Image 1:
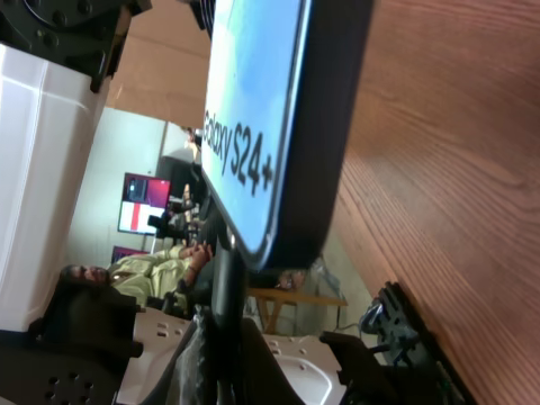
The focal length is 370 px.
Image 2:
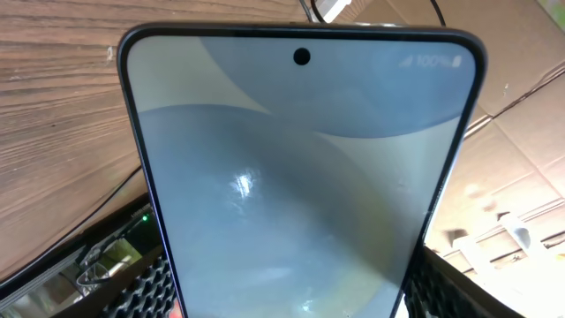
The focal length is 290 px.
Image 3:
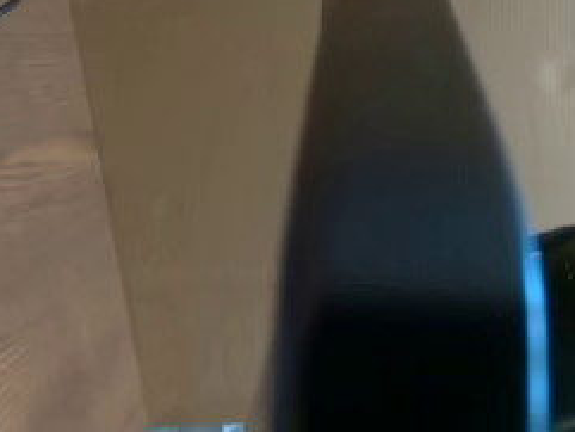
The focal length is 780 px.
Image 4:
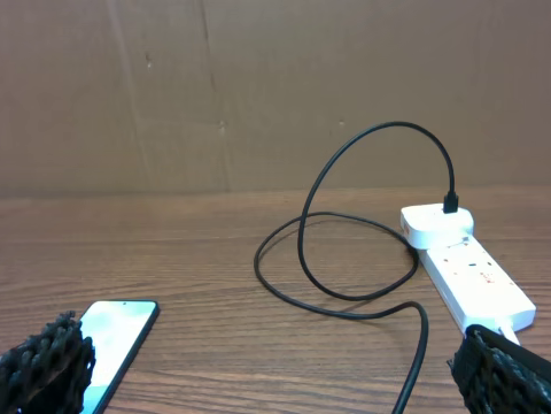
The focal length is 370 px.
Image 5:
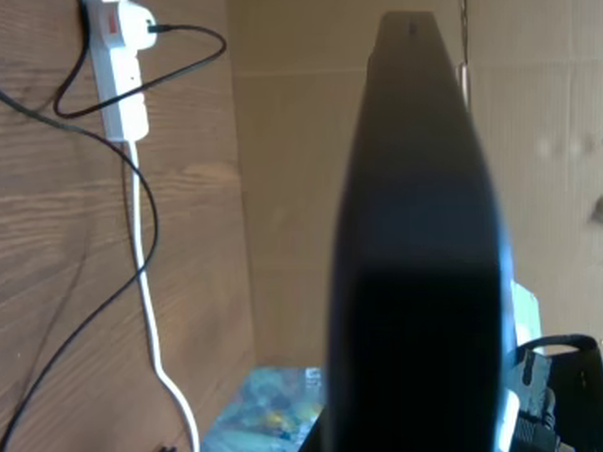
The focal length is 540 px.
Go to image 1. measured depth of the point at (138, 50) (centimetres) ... 67.9
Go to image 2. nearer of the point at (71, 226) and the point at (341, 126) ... point at (341, 126)
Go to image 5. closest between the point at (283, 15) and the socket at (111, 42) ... socket at (111, 42)
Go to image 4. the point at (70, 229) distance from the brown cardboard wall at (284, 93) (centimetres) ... 38.8
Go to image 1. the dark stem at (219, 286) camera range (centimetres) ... 8.7
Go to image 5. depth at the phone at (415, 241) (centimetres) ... 5.1
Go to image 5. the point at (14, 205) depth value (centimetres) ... 51.6
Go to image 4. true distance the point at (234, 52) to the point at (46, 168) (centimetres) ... 41.6
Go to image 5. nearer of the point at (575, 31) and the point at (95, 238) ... point at (95, 238)
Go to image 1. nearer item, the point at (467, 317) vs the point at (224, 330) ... point at (224, 330)
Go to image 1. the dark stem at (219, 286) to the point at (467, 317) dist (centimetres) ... 42.5
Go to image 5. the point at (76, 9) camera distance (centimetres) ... 60.7
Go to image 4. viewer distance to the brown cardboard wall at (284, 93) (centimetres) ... 56.3
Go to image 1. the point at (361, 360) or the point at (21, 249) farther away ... point at (361, 360)
